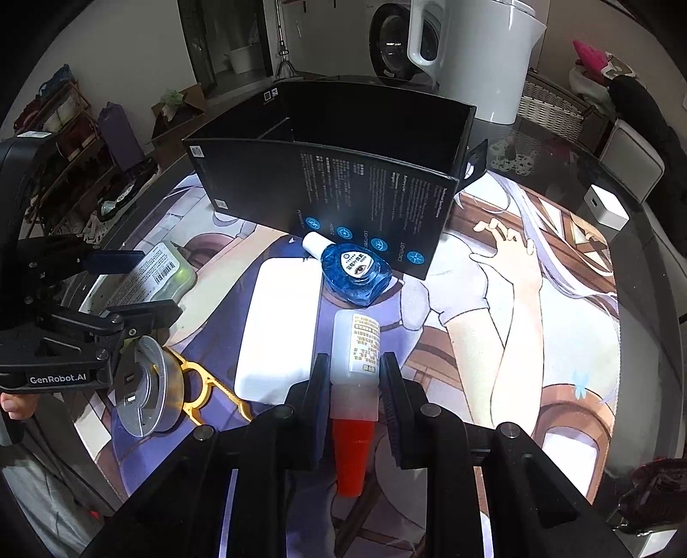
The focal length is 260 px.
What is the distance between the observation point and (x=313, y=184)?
122mm

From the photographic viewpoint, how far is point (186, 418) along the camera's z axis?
0.370 ft

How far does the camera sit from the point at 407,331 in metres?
0.137

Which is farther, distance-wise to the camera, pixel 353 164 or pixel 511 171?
pixel 511 171

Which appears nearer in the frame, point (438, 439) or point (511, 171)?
point (438, 439)

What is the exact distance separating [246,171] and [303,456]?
0.476 ft

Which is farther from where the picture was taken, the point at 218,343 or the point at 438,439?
the point at 218,343

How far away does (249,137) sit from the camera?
0.178 metres

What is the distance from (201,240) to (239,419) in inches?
5.30

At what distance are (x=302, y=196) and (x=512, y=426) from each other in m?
0.141

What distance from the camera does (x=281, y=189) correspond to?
135mm

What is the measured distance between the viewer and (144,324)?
11.6 cm

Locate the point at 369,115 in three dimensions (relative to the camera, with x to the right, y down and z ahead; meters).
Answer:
(0.011, -0.149, 0.178)

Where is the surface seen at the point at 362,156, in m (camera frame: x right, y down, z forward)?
(0.003, -0.058, 0.098)

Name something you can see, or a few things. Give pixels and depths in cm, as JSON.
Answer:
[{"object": "red-capped white bottle", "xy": [355, 365], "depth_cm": 11.1}, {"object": "printed mat", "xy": [537, 322], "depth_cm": 13.7}, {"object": "flat white case", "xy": [279, 326], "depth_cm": 13.4}, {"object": "round metal tin", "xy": [144, 386], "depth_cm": 9.9}, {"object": "open black box", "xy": [344, 193], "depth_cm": 12.0}, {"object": "blue eye-drop bottle", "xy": [357, 274], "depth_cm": 13.5}]

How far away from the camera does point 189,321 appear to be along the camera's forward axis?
0.141 metres

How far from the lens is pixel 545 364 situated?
0.124 meters

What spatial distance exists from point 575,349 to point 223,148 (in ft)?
0.826
